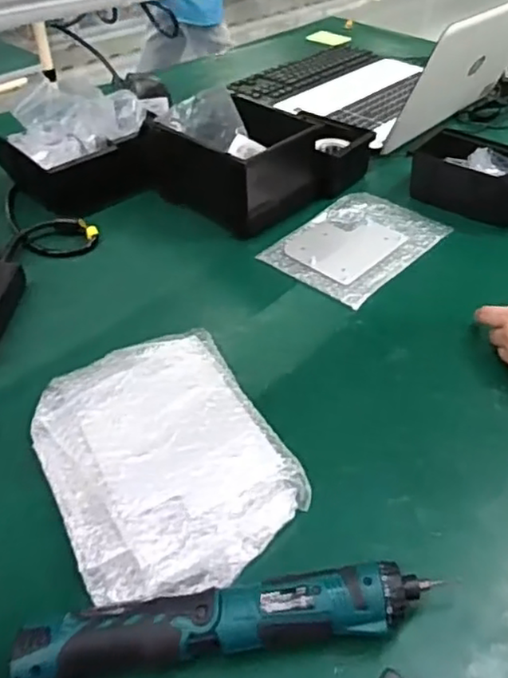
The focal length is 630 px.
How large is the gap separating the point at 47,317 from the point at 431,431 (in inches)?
16.71

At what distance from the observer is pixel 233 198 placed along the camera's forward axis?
788 mm

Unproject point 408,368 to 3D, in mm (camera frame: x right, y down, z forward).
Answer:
(166, 26, 652)

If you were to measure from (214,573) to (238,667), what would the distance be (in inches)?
2.36

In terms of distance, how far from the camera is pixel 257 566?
505mm

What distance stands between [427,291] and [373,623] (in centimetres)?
39.0

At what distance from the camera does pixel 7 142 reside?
865 millimetres

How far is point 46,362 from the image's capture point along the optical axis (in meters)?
0.687

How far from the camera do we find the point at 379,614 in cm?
44.4

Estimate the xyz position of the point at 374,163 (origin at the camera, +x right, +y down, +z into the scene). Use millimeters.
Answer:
(196, -283, 950)

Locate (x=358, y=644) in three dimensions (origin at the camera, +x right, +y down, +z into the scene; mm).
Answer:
(78, 205, 470)

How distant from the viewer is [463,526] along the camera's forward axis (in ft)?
1.719

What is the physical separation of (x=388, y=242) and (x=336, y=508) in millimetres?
377

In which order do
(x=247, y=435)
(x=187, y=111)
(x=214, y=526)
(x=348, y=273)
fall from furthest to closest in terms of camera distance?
(x=187, y=111) → (x=348, y=273) → (x=247, y=435) → (x=214, y=526)

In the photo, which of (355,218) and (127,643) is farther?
(355,218)

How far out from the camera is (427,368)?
64.7 centimetres

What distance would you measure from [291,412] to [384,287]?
0.207 metres

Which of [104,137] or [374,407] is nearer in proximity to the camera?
[374,407]

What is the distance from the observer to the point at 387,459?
571 millimetres

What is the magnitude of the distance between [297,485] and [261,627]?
11.5cm

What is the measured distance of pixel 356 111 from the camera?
3.510ft

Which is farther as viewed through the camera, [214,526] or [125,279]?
[125,279]

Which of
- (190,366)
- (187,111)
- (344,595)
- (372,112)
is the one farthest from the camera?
(372,112)
